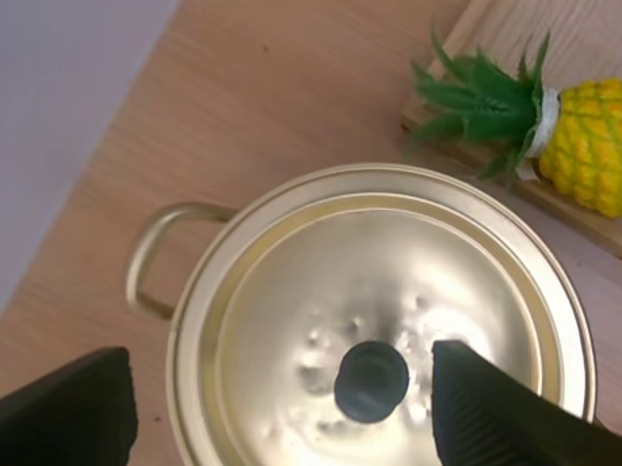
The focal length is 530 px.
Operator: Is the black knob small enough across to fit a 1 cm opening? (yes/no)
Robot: no
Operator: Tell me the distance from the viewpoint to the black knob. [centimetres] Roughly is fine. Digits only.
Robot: 18
